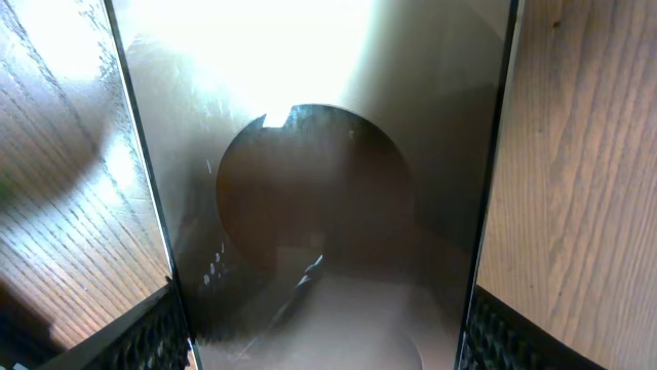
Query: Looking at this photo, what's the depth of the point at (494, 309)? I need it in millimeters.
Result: 77
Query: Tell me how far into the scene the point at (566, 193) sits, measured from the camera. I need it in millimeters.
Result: 251
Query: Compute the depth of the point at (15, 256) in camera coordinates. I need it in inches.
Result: 8.0
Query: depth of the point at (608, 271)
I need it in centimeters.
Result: 30.6
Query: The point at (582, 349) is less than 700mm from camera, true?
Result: Yep
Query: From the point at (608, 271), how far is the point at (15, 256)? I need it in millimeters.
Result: 464
